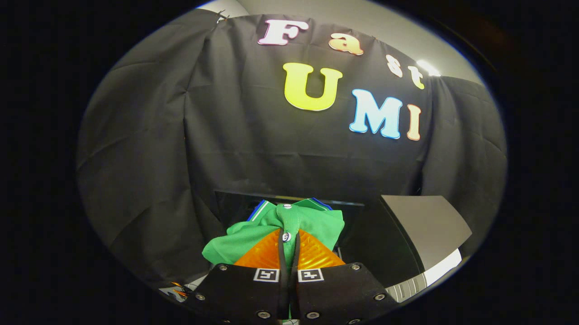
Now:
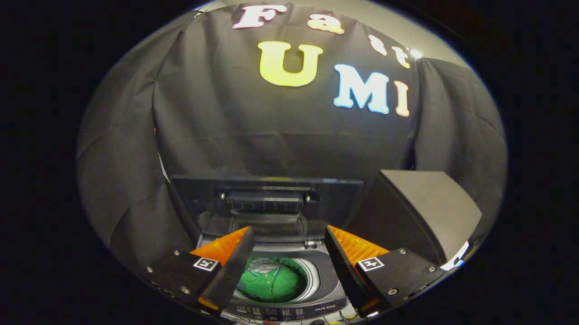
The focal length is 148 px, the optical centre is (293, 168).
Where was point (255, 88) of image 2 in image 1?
[280, 110]
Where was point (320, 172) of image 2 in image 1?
[333, 192]
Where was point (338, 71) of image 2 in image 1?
[355, 97]
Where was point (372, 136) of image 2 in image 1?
[384, 160]
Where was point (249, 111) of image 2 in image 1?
[273, 131]
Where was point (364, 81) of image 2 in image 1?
[379, 107]
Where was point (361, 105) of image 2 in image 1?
[374, 131]
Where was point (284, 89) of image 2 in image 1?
[305, 113]
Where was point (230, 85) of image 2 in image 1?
[257, 105]
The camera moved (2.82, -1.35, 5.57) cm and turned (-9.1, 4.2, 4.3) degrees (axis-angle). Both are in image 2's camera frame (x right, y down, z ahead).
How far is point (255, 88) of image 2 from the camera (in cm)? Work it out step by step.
In image 1: (280, 110)
Lens distortion: too large to triangulate
Depth ~ 55.9 cm
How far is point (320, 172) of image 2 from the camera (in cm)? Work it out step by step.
In image 1: (333, 192)
Lens distortion: small
Corrected for the turn = (333, 192) rotated by (9.1, -4.2, -4.3) degrees = (322, 166)
Disparity in y = 166 - 172 = -6 px, too small to triangulate
Depth ~ 82.8 cm
